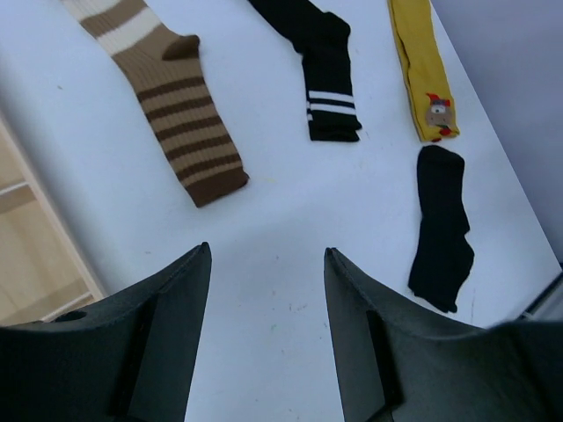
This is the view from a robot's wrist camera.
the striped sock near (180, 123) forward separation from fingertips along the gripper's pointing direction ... 24.4 centimetres
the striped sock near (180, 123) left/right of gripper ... Left
